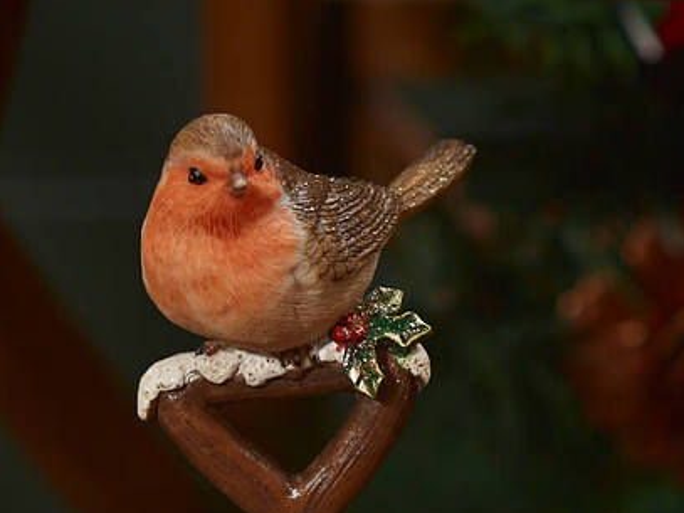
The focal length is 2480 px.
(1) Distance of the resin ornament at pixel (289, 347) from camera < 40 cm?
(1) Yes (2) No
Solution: 2
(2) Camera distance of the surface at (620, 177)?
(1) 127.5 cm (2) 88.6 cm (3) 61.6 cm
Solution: 3
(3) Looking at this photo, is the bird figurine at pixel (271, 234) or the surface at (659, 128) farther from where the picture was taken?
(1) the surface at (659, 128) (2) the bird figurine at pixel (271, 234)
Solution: 1
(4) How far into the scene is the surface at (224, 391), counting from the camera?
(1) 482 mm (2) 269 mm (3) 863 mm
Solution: 1
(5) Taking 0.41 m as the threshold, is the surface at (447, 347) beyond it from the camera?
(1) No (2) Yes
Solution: 2
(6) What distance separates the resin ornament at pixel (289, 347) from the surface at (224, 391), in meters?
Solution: 0.016 m
